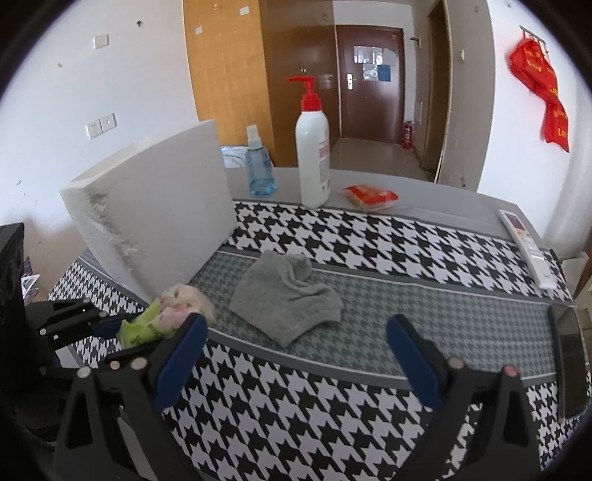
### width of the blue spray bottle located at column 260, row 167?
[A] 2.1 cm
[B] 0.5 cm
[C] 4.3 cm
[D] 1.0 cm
C

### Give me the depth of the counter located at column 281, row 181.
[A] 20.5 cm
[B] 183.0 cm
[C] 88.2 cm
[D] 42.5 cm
D

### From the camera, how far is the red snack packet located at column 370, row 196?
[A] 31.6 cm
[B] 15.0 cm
A

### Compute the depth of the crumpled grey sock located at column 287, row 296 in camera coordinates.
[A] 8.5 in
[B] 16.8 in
A

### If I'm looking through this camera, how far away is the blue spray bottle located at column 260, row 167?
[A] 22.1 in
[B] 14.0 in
B

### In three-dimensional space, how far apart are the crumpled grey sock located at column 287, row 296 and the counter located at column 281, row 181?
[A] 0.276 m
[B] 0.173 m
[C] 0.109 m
A

